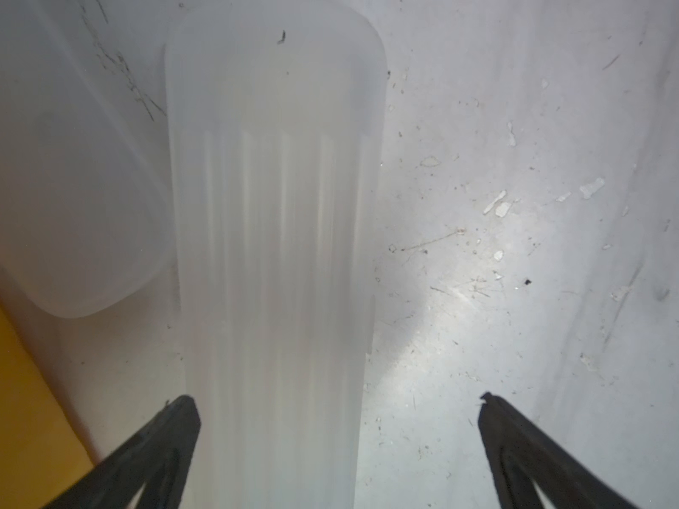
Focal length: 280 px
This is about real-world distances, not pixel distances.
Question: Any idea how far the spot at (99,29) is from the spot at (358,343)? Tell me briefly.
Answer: Straight line: 157 millimetres.

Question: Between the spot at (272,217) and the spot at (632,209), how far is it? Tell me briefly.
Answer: Looks like 148 millimetres.

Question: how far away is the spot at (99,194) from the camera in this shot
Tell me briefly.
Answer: About 121 millimetres from the camera.

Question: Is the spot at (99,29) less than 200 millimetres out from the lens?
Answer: Yes.

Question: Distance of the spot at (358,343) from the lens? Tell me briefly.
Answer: Depth: 132 millimetres.

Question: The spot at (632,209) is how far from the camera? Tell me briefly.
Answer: About 114 millimetres.

